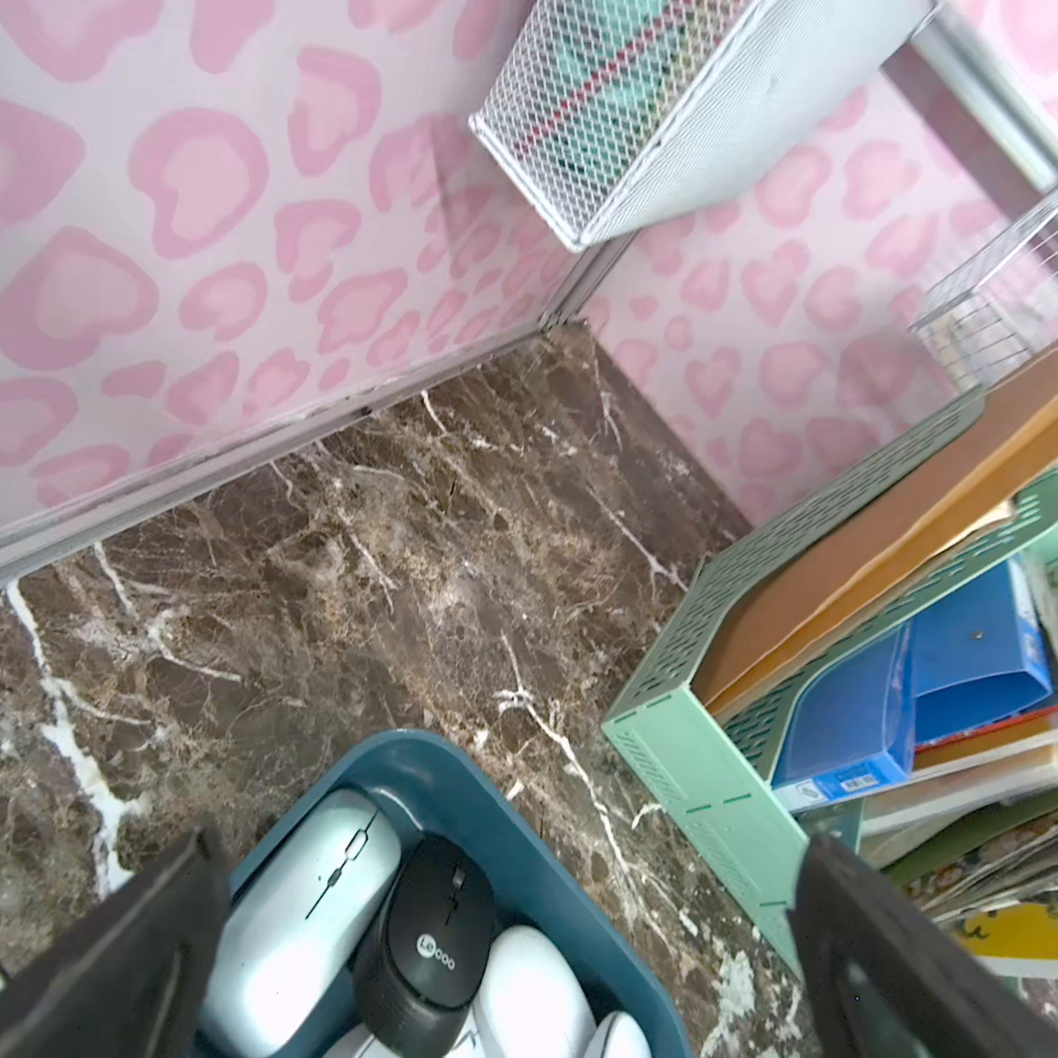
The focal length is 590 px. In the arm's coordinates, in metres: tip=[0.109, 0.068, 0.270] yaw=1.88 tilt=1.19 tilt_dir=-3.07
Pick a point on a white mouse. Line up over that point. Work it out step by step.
White mouse: pixel (309, 901)
Spot straight below the gripper: (215, 958)
Offset right in the image ~ 0.031 m
Offset up in the image ~ 0.021 m
Image right, in the arm's axes = (cos(yaw), sin(yaw)) = (cos(1.88), sin(1.88)) = (-0.304, 0.953)
Image up, in the arm's axes = (-sin(yaw), cos(yaw)) = (-0.953, -0.304)
Move = offset right * image right + offset up * image up = 0.031 * (-0.304, 0.953) + 0.021 * (-0.953, -0.304) = (-0.029, 0.023) m
New position = tip + move = (0.109, 0.068) + (-0.029, 0.023) = (0.080, 0.091) m
Distance to move = sqrt((-0.029)**2 + 0.023**2) = 0.037 m
Lined up before the move (within 0.02 m)? 0.037 >= 0.02, so no
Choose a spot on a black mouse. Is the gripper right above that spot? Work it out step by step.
Black mouse: pixel (421, 957)
Spot straight below the gripper: (215, 958)
Offset right in the image ~ 0.083 m
Offset up in the image ~ 0.001 m
Image right, in the arm's axes = (cos(yaw), sin(yaw)) = (cos(1.88), sin(1.88)) = (-0.304, 0.953)
Image up, in the arm's axes = (-sin(yaw), cos(yaw)) = (-0.953, -0.304)
Move = offset right * image right + offset up * image up = 0.083 * (-0.304, 0.953) + 0.001 * (-0.953, -0.304) = (-0.026, 0.079) m
New position = tip + move = (0.109, 0.068) + (-0.026, 0.079) = (0.083, 0.147) m
Distance to move = sqrt((-0.026)**2 + 0.079**2) = 0.083 m
Lined up (within 0.02 m)? 0.083 >= 0.02, so no
